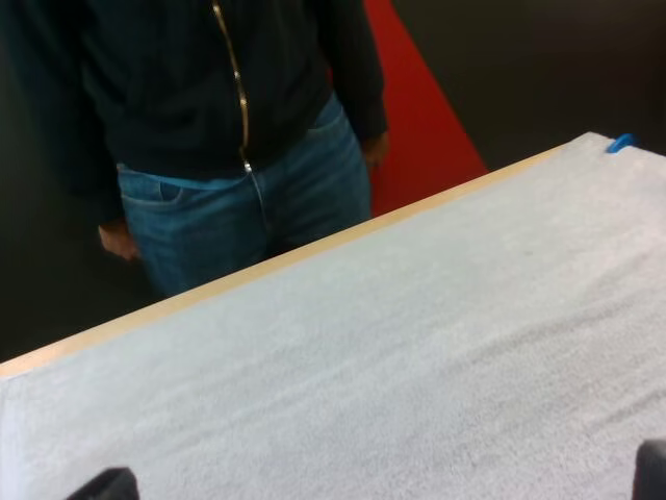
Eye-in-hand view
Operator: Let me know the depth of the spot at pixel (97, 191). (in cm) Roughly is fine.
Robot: 91 centimeters
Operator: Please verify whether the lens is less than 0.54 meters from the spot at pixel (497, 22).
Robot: no
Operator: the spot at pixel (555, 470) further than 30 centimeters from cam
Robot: yes
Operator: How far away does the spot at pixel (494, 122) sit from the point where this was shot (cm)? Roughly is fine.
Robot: 125 centimeters
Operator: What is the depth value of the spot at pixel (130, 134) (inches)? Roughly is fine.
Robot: 33 inches
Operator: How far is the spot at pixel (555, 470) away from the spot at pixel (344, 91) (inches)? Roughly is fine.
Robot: 27 inches
